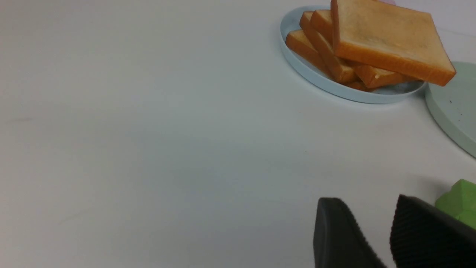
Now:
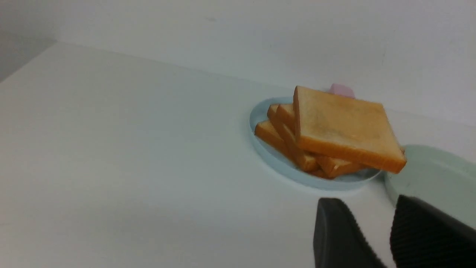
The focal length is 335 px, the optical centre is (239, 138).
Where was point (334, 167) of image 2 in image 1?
[375, 77]
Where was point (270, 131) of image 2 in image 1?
[303, 41]
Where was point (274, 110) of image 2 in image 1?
[308, 18]
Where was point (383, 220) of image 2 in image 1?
[420, 136]
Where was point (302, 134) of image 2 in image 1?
[341, 40]
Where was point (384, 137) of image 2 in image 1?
[432, 46]
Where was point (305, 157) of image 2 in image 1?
[341, 67]
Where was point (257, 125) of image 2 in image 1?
[288, 35]
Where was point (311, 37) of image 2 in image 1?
out of view
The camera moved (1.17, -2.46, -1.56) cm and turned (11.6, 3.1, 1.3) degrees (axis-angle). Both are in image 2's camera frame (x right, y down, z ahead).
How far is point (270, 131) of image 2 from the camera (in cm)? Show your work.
Same point in image 1: (303, 41)
Lens distortion: small
Corrected for the turn = (303, 41) rotated by (-11.6, -3.1, -1.3) degrees = (281, 111)
Shift in y = 111 - 131 = -20 px
Pixels from centre = 111 - 138 = -27 px
Depth = (focal length × move down - pixels from centre × move ahead) / shift = (335 × (-2.46) - (-27) × (-1.56)) / (-20) = (-824.1 - 42.12) / (-20) = -866.22 / (-20) = 43.3 cm
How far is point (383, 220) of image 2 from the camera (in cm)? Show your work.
Same point in image 1: (420, 136)
Lens distortion: small
Corrected for the turn = (420, 136) rotated by (-11.6, -3.1, -1.3) degrees = (401, 200)
Shift in y = 200 - 220 = -20 px
Pixels from centre = 200 - 138 = 62 px
Depth = (focal length × move down - pixels from centre × move ahead) / shift = (335 × (-2.46) - 62 × (-1.56)) / (-20) = (-824.1 - (-96.72)) / (-20) = -727.38 / (-20) = 36.4 cm
